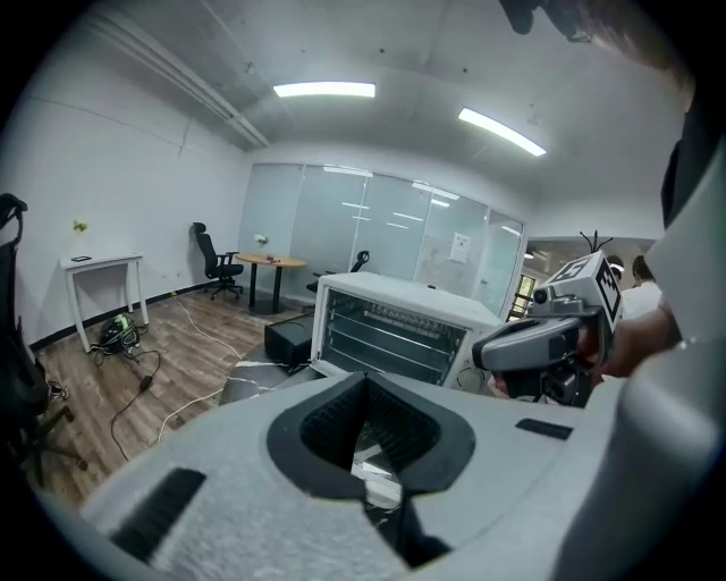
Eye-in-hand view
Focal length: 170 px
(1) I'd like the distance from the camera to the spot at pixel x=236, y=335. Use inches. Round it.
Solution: 60in
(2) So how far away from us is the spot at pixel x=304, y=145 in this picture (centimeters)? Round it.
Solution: 240cm
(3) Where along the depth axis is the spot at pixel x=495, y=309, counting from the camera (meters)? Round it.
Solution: 2.86m
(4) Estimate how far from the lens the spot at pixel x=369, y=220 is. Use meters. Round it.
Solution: 2.63m
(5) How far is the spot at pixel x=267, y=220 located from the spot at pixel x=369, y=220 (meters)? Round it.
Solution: 1.79m
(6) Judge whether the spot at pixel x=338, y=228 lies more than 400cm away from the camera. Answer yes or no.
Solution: no
